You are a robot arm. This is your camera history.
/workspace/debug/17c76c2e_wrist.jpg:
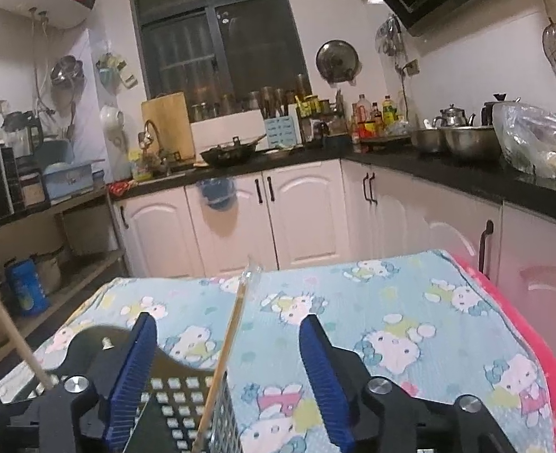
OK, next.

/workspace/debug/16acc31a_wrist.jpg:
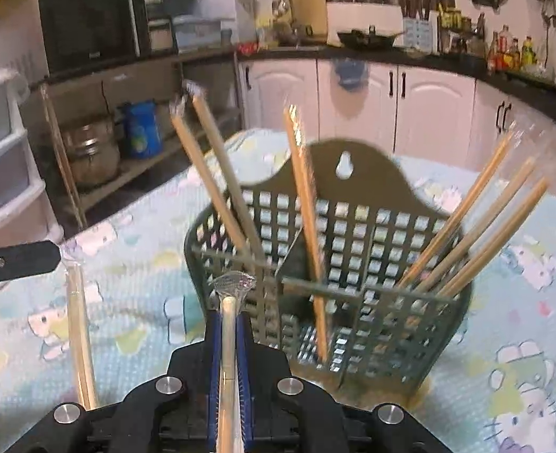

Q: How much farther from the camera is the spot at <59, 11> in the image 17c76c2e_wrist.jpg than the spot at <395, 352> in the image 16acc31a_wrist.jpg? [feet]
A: 3.6
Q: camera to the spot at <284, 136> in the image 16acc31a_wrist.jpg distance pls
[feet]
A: 2.3
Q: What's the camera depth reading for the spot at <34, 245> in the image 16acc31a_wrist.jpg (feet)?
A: 0.5
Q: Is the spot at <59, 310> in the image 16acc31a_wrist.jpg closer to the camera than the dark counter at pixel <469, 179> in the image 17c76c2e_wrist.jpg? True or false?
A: true
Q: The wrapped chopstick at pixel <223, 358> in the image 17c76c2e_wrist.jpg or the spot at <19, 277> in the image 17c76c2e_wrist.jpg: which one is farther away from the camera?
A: spot at <19, 277> in the image 17c76c2e_wrist.jpg
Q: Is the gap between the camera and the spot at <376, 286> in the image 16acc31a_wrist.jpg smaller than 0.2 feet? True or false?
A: false
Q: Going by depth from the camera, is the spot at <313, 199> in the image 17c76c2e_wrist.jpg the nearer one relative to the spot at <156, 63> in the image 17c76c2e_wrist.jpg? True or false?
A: true
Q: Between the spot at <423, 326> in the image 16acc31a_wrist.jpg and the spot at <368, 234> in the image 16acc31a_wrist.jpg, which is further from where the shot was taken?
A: spot at <368, 234> in the image 16acc31a_wrist.jpg
